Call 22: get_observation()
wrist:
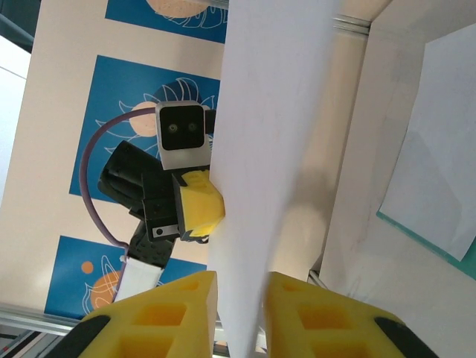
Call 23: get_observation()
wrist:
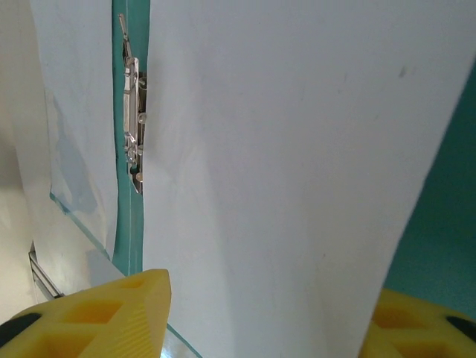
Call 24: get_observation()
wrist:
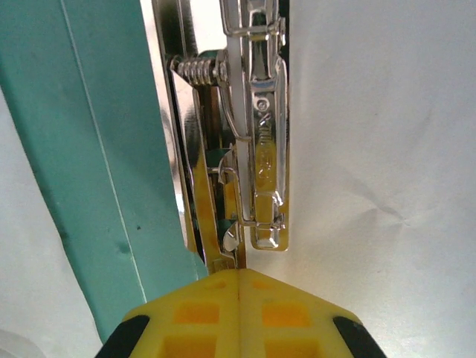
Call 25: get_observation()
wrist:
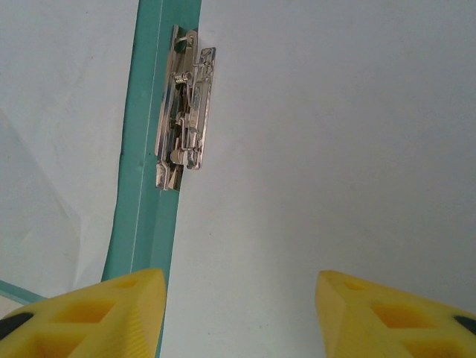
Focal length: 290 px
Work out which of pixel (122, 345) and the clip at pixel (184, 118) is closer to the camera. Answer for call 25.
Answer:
pixel (122, 345)
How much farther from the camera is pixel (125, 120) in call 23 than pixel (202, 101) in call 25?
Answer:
3cm
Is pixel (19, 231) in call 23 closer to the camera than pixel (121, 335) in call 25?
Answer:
no
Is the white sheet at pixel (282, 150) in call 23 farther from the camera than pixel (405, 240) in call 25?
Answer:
yes
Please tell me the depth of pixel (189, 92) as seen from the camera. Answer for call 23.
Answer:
18cm
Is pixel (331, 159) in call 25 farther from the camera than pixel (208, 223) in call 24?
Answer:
yes
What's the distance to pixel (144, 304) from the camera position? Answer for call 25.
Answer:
8cm
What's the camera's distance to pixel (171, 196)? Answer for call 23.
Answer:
22cm
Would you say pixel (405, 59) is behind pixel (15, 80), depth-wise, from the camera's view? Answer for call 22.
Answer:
no
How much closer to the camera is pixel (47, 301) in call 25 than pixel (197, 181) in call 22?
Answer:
16cm
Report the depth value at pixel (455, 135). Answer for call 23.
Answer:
9cm
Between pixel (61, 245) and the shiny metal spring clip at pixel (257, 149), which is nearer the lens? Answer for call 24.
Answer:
the shiny metal spring clip at pixel (257, 149)
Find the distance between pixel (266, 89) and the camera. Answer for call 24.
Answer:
6cm
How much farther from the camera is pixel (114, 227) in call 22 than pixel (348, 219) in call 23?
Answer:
71cm
